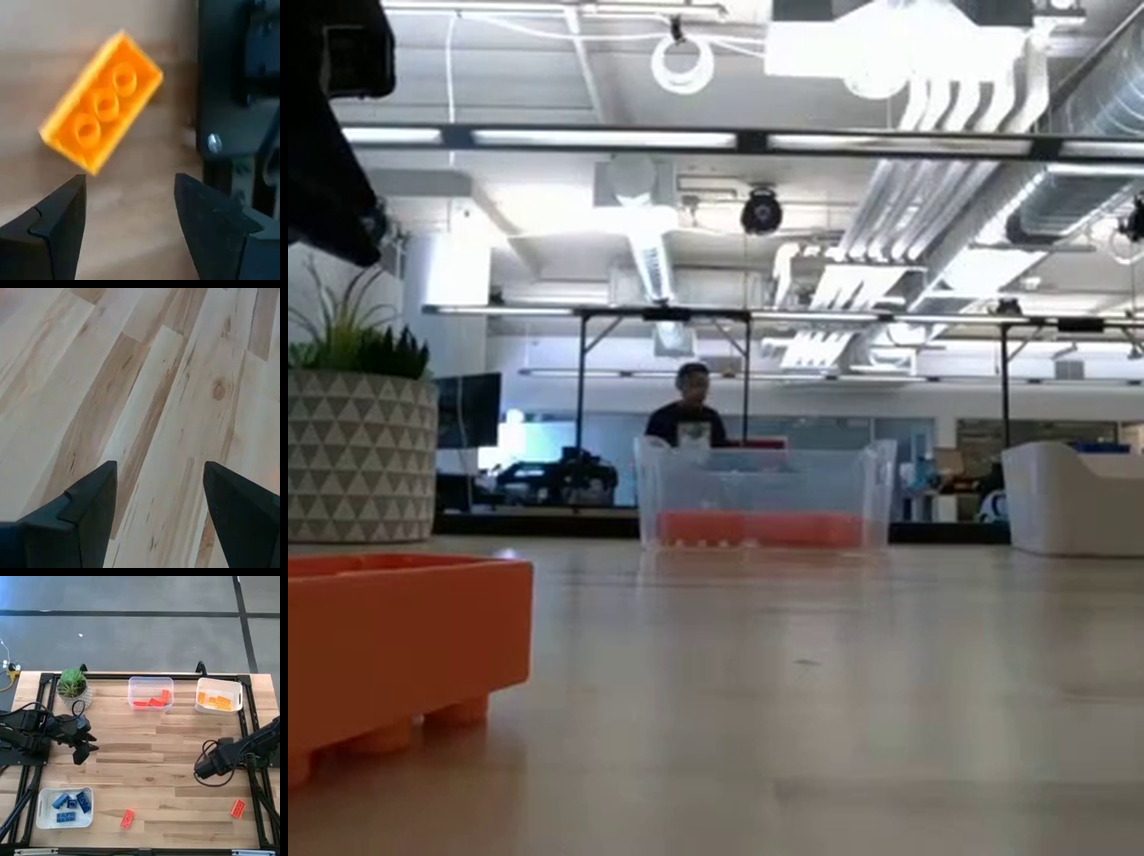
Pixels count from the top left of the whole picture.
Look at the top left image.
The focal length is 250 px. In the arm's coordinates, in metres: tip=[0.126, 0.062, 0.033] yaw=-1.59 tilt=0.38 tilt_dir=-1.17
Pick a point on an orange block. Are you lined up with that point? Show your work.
Orange block: pixel (101, 101)
Going straight down, the gripper lands at: (98, 154)
Offset right in the image: about -0.005 m
Offset up in the image: about 0.033 m
Image right, in the arm's axes = (cos(yaw), sin(yaw)) = (cos(-1.59), sin(-1.59)) = (-0.019, -1.000)
Image up, in the arm's axes = (-sin(yaw), cos(yaw)) = (1.000, -0.019)
Move = offset right * image right + offset up * image up = -0.005 * (-0.019, -1.000) + 0.033 * (1.000, -0.019) = (0.033, 0.004) m
Target = tip + move = (0.126, 0.062) + (0.033, 0.004) = (0.159, 0.066) m
Distance to move = sqrt(0.033^2 + 0.004^2) = 0.033 m
Lined up (within 0.02 m)? 0.033 >= 0.02, so no
